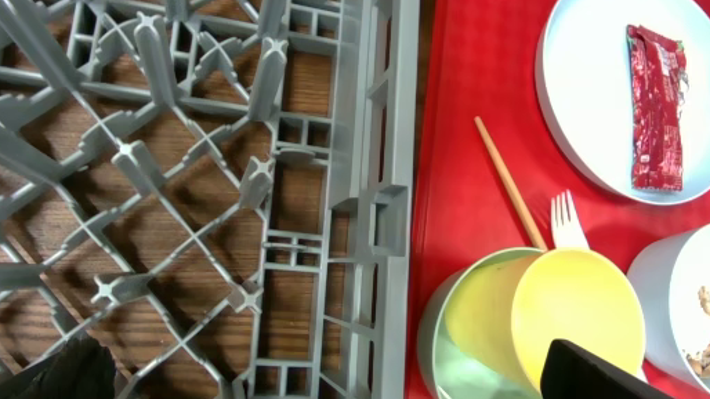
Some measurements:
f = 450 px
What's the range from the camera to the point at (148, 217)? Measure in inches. 9.8in
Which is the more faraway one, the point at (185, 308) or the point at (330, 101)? The point at (330, 101)
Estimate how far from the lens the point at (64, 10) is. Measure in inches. 9.4in
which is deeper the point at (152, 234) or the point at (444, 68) The point at (444, 68)
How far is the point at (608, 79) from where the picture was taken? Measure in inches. 14.2in
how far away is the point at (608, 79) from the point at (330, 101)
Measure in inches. 8.9in
